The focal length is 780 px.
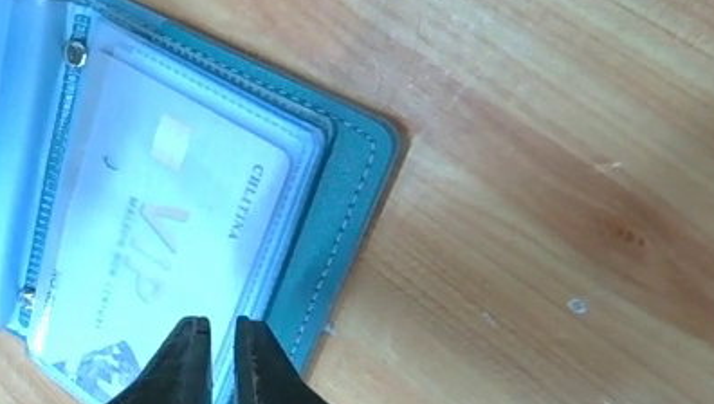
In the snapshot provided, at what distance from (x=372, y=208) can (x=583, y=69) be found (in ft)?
0.15

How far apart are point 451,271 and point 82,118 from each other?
0.09m

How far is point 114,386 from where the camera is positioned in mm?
183

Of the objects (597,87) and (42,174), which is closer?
(597,87)

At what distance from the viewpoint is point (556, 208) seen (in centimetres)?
14.5

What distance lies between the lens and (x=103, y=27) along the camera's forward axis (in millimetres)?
166

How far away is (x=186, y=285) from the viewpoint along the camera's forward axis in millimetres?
169

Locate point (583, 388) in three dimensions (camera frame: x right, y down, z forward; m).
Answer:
(0.041, 0.035, 0.151)

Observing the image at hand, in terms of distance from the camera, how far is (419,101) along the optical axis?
150 mm

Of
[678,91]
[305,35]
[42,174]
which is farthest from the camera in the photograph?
[42,174]

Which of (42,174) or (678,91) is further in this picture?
(42,174)

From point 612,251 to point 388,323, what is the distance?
0.150ft

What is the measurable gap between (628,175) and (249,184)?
0.07m

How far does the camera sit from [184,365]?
110 mm

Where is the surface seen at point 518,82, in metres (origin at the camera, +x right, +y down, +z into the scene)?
(0.027, -0.021, 0.142)

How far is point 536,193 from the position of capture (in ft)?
0.48

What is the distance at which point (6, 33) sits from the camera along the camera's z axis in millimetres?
170

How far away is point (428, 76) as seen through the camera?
0.487ft

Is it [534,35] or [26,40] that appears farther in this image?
[26,40]

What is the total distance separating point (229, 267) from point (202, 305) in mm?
12

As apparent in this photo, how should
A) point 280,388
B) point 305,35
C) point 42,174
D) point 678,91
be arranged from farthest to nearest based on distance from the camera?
point 42,174, point 305,35, point 678,91, point 280,388

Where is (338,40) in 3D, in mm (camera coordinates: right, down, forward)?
(-4, -31, 153)
